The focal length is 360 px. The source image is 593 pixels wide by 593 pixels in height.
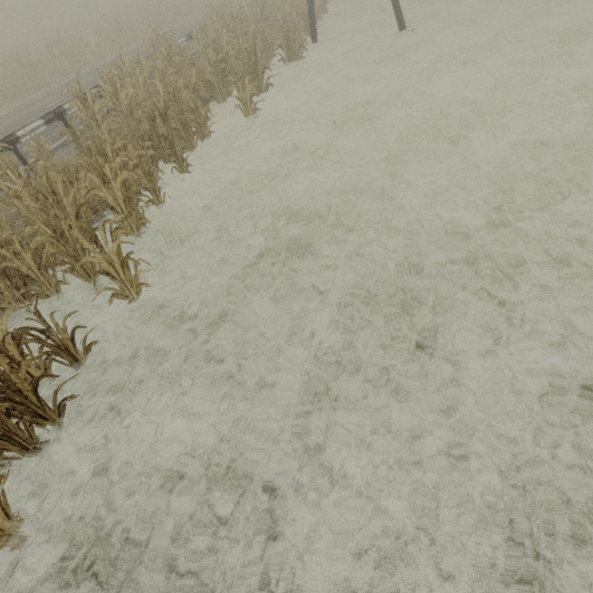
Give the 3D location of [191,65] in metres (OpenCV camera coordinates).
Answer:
(-3.34, -7.35, 10.82)

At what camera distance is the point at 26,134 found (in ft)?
31.3

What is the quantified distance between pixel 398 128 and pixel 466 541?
8471 millimetres

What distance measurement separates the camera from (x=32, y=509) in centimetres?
383

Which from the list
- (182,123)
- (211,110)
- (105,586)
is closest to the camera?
(105,586)

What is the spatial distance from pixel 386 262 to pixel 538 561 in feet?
12.1

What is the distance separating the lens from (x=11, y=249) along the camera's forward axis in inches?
201

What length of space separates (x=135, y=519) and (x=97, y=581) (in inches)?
20.0

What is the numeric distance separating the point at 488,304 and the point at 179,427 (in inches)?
164

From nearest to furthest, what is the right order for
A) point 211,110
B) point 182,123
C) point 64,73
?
point 182,123, point 211,110, point 64,73

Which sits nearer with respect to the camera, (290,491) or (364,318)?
(290,491)

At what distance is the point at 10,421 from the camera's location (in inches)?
144

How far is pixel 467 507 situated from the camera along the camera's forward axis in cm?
331

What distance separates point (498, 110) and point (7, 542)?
11.5 meters

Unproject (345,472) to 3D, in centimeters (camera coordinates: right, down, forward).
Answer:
(48, 172, 363)

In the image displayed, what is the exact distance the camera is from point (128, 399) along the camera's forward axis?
4.58 m

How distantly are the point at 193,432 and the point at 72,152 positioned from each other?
32.7ft

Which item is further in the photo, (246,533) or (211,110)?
(211,110)

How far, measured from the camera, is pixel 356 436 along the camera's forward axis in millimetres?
3862

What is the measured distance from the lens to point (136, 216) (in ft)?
22.0

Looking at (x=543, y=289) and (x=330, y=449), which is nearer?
(x=330, y=449)

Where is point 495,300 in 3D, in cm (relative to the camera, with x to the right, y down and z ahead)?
(260, 4, 477)

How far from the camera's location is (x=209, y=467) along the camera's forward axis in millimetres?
3864
